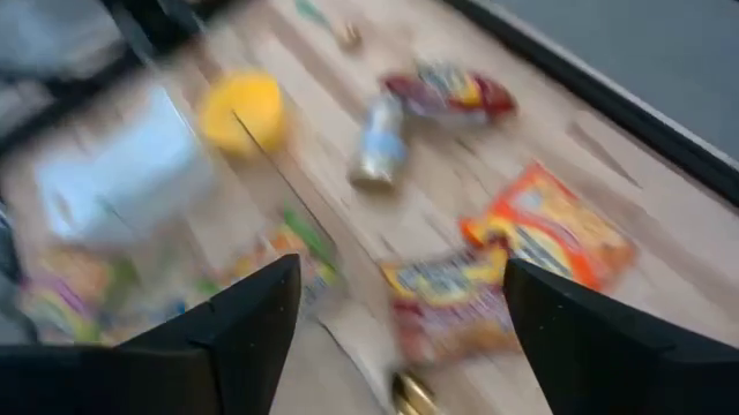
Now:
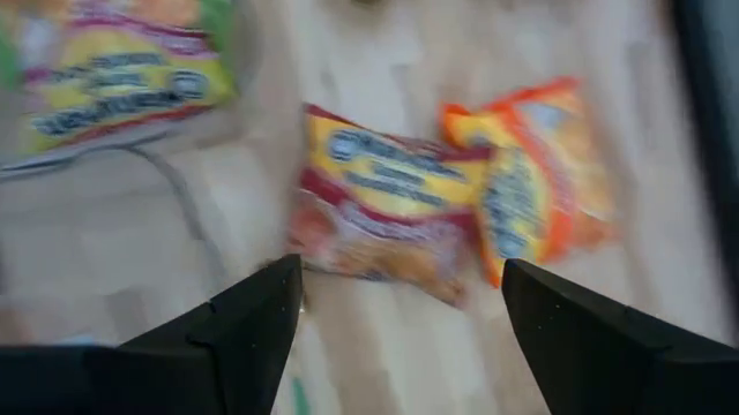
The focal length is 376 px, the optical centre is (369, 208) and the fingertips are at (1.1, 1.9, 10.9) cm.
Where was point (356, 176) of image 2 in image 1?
[424, 291]
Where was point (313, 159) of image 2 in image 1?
[395, 292]
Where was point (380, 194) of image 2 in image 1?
[444, 295]
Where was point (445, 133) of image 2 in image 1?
[470, 239]
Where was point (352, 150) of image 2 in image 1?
[414, 276]
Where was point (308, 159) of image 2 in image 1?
[393, 293]
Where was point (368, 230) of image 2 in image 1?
[447, 322]
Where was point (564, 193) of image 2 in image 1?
[570, 240]
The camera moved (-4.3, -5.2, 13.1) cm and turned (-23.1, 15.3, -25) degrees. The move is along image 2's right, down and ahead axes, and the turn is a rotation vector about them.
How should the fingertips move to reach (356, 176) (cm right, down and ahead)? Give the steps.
Same point in image 1: (424, 291)
Lens distortion: small
Corrected for the turn = (424, 291) rotated by (23.1, -15.3, 25) degrees = (318, 135)
Parallax in y = 135 - 176 = -41 px
Pixels from centre = 135 - 208 = -73 px
Depth = (focal length * move down - pixels from centre * move ahead) / parallax = (376 * (-5.2) - (-73) * 13.1) / (-41) = (-1955.2 - (-956.3)) / (-41) = -998.9 / (-41) = 24.4 cm
Right of the camera = (x - centre x) * depth / focal length = (356 - 369) * 24.4 / 376 = -0.8 cm
Down from the camera = (y - centre y) * depth / focal length = (176 - 208) * 24.4 / 376 = -2.1 cm
Offset = (right, down, depth) - fingertips = (-0.8, -2.1, 24.4) - (1.1, 1.9, 10.9) = (-1.9, -4.0, 13.5) cm
If I closed now, would that point be between the fingertips? no
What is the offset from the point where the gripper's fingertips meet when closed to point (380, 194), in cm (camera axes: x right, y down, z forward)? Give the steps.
Same point in image 1: (444, 295)
Lens distortion: small
Corrected for the turn = (444, 295) rotated by (23.1, -15.3, 25) degrees = (334, 146)
Parallax in y = 146 - 194 = -48 px
Pixels from centre = 146 - 208 = -62 px
Depth = (focal length * move down - pixels from centre * move ahead) / parallax = (376 * (-5.2) - (-62) * 13.1) / (-48) = (-1955.2 - (-812.2)) / (-48) = -1143 / (-48) = 23.8 cm
Right of the camera = (x - centre x) * depth / focal length = (380 - 369) * 23.8 / 376 = 0.7 cm
Down from the camera = (y - centre y) * depth / focal length = (194 - 208) * 23.8 / 376 = -0.9 cm
Offset = (right, down, depth) - fingertips = (0.7, -0.9, 23.8) - (1.1, 1.9, 10.9) = (-0.4, -2.8, 12.9) cm
If I closed now, would that point be between the fingertips? no
